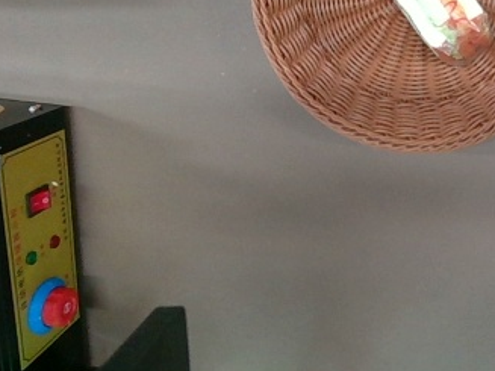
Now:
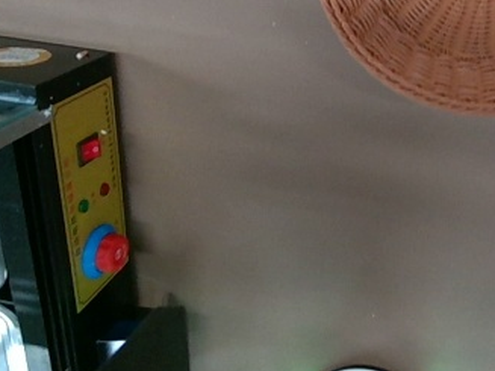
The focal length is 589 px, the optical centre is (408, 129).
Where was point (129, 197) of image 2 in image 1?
[81, 251]
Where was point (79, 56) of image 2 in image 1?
[32, 109]
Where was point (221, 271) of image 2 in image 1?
hidden
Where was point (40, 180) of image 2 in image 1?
out of view
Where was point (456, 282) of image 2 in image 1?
[411, 325]
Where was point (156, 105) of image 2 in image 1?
[109, 156]
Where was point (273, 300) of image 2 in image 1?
[228, 353]
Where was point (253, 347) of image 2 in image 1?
out of view
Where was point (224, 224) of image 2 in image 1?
[178, 275]
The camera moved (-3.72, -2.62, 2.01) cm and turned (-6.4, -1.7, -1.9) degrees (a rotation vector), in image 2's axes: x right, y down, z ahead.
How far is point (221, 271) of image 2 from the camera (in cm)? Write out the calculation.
Match in image 1: hidden, so can't triangulate
Depth by eye ~ 70.1 cm
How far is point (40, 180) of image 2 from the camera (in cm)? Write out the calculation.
Match in image 1: out of view, so can't triangulate
Depth by eye ~ 53.0 cm
